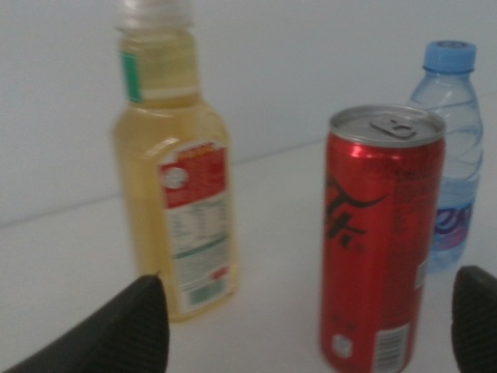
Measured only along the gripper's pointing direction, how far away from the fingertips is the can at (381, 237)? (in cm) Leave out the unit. 9.1
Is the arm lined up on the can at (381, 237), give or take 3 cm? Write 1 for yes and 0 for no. 0
